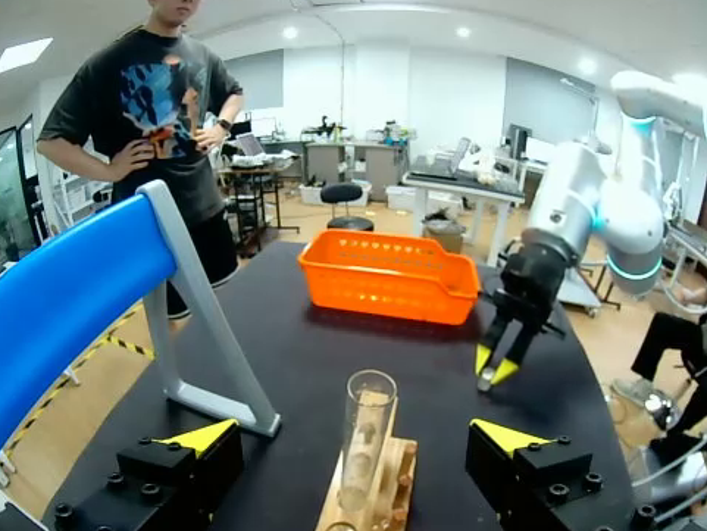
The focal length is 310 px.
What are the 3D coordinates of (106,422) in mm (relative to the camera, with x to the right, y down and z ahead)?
(-331, 193, 277)

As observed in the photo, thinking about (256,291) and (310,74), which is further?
(310,74)

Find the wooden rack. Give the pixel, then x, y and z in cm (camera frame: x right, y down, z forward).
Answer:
(381,518), at (2.6, 21.9, 20.7)

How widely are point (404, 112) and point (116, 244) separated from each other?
17.131ft

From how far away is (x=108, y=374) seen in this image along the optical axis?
1250mm

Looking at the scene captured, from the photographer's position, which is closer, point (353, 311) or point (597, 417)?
point (597, 417)

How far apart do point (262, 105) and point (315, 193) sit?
288.9cm

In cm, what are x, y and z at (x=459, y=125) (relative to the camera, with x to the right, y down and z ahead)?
(170.6, -234.3, 457.1)

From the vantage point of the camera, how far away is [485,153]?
7.105ft

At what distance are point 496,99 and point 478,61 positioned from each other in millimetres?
710

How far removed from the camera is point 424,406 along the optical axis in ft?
1.133

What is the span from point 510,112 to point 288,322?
17.545 feet

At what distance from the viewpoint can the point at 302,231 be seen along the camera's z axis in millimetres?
3012

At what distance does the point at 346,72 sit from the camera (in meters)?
4.597

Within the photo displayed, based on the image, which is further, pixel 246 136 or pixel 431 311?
pixel 246 136

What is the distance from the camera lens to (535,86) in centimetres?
390.7

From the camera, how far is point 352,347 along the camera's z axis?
17.25 inches

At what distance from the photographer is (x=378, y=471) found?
0.636 feet

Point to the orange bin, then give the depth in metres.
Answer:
(388, 280), 0.465 metres
